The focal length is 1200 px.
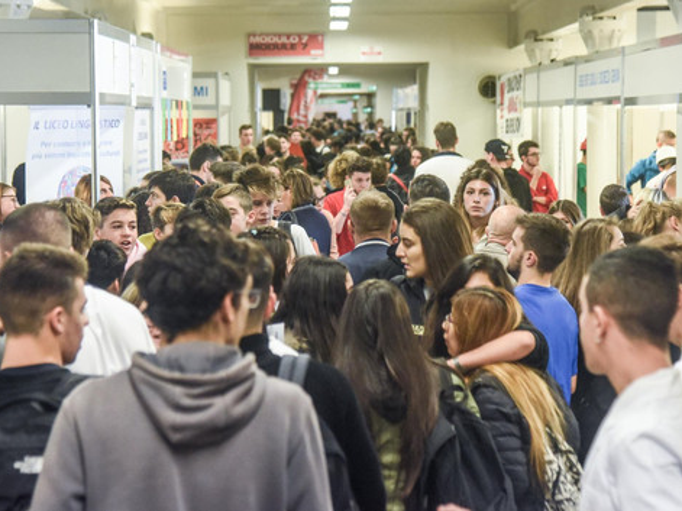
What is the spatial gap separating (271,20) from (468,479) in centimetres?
1740

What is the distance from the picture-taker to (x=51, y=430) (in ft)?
7.41

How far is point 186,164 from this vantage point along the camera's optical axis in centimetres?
1181

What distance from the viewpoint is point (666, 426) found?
2.09 meters

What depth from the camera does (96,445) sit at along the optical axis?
2.01 m

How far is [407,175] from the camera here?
1100 centimetres

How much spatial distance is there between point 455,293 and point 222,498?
2156 mm

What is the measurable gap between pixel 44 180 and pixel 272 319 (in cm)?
340

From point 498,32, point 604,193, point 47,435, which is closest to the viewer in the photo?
point 47,435

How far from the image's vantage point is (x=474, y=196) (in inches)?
255

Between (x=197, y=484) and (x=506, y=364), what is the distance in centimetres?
167

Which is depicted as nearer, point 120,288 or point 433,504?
point 433,504

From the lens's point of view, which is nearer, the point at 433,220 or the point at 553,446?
the point at 553,446

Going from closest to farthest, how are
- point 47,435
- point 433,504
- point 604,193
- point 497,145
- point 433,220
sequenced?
point 47,435 < point 433,504 < point 433,220 < point 604,193 < point 497,145

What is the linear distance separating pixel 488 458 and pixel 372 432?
0.33m

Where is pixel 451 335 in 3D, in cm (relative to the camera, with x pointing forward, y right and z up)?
(365, 33, -24)

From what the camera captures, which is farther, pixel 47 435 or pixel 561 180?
pixel 561 180

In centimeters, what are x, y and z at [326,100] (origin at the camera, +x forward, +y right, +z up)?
(5437, -66, 700)

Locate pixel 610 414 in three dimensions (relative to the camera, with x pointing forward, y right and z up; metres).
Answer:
(2.20, 0.49, -0.29)

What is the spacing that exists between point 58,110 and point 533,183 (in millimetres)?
5524

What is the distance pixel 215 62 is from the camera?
19784 millimetres

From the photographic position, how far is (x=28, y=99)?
592cm

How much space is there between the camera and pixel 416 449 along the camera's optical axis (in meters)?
3.01
